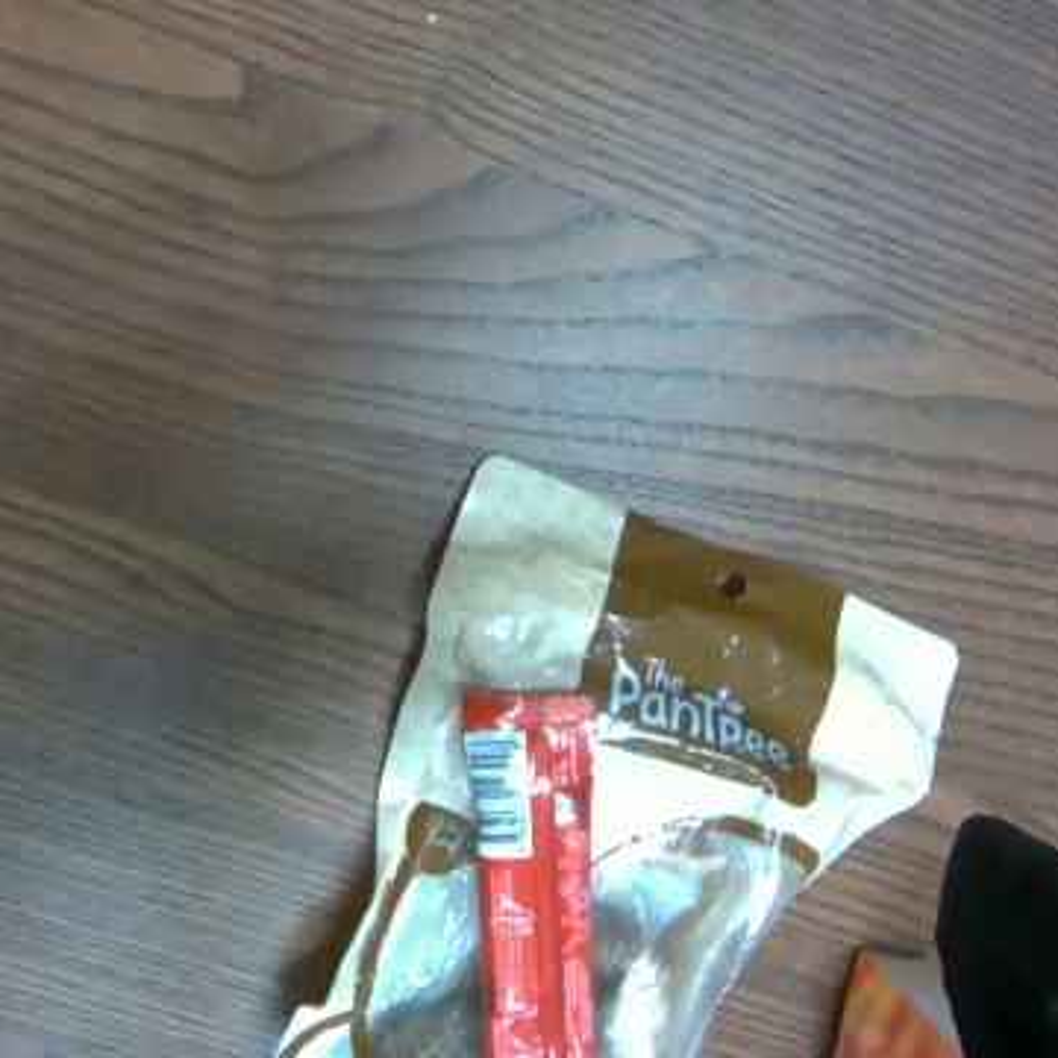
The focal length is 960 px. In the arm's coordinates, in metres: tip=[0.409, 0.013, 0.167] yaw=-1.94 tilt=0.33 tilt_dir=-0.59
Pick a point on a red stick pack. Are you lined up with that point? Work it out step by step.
Red stick pack: at (527, 730)
Going straight down, the gripper lands at: (374, 568)
Gap right in the picture: about 0.039 m
Gap up in the picture: about -0.036 m
Picture right, in the arm's axes = (cos(yaw), sin(yaw)) = (cos(-1.94), sin(-1.94)) = (-0.361, -0.933)
Picture up, in the arm's axes = (-sin(yaw), cos(yaw)) = (0.933, -0.361)
Move = gap right * picture right + gap up * picture up = 0.039 * (-0.361, -0.933) + (-0.036) * (0.933, -0.361) = (-0.048, -0.023) m
New position = tip + move = (0.409, 0.013) + (-0.048, -0.023) = (0.361, -0.010) m
Length of the move = sqrt((-0.048)^2 + (-0.023)^2) = 0.053 m
Lined up (within 0.02 m)? 0.053 >= 0.02, so no
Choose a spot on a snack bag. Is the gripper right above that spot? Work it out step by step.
Snack bag: at (762, 686)
Going straight down, the gripper lands at: (374, 568)
Gap right in the picture: about 0.104 m
Gap up in the picture: about -0.028 m
Picture right, in the arm's axes = (cos(yaw), sin(yaw)) = (cos(-1.94), sin(-1.94)) = (-0.361, -0.933)
Picture up, in the arm's axes = (-sin(yaw), cos(yaw)) = (0.933, -0.361)
Move = gap right * picture right + gap up * picture up = 0.104 * (-0.361, -0.933) + (-0.028) * (0.933, -0.361) = (-0.064, -0.087) m
New position = tip + move = (0.409, 0.013) + (-0.064, -0.087) = (0.345, -0.074) m
Length of the move = sqrt((-0.064)^2 + (-0.087)^2) = 0.108 m
Lined up (within 0.02 m)? 0.108 >= 0.02, so no
